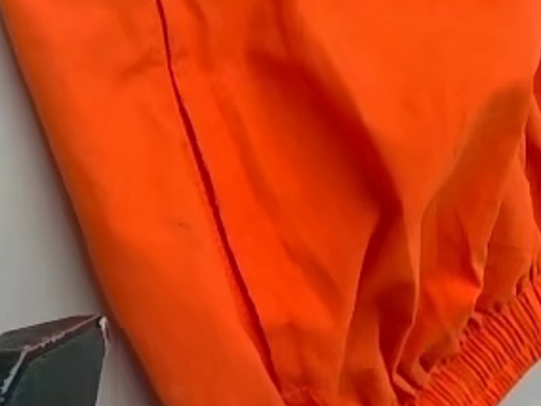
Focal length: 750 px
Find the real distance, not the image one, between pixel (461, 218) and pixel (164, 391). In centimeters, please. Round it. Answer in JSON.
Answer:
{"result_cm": 10}
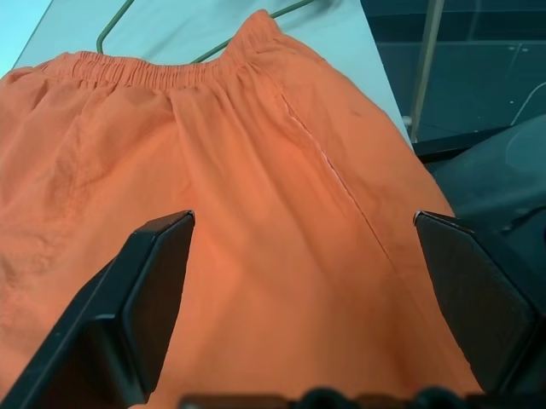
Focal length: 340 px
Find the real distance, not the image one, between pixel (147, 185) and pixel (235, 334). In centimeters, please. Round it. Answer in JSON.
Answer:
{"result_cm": 11}
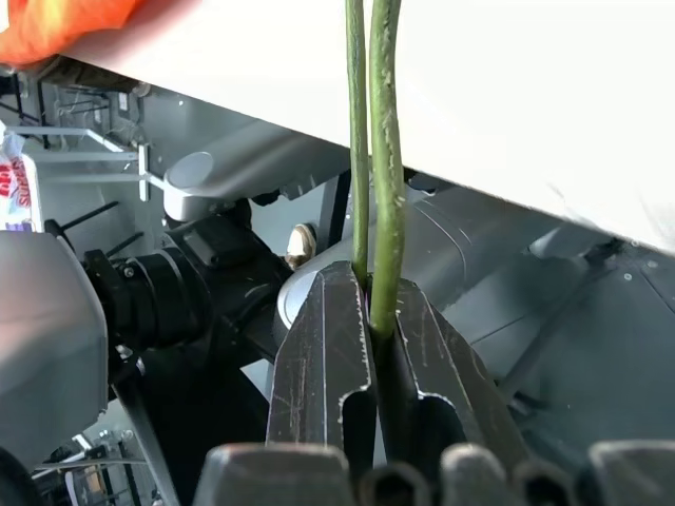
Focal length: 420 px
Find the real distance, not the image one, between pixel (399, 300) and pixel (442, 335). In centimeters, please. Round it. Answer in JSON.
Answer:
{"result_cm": 1}
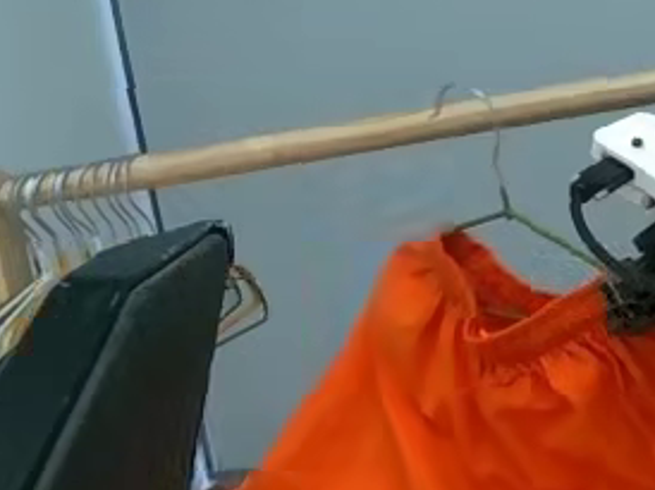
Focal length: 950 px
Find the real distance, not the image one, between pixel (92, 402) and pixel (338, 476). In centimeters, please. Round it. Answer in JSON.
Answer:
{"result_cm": 51}
